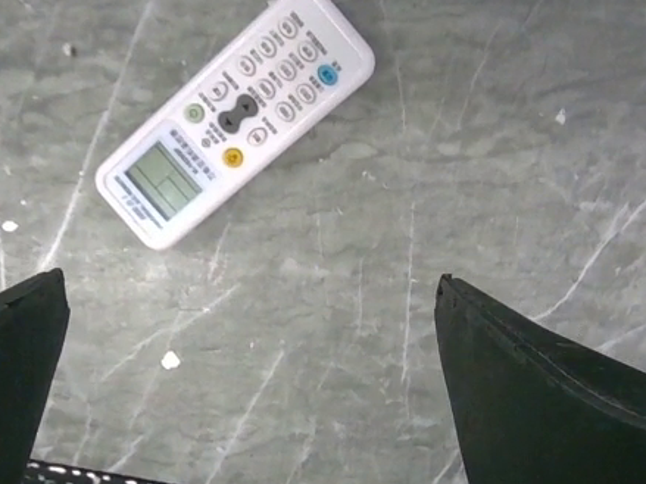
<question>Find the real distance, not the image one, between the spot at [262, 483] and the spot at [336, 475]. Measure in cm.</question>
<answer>~3.9 centimetres</answer>
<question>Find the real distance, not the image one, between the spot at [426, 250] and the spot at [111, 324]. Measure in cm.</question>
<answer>~16.2 centimetres</answer>
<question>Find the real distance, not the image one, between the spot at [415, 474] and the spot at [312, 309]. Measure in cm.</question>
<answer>~10.0 centimetres</answer>
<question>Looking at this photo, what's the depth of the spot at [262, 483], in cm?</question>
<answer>~34.1 centimetres</answer>
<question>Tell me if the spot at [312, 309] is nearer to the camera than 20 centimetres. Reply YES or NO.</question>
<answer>NO</answer>
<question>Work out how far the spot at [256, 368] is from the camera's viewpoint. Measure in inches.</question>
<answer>~12.7 inches</answer>
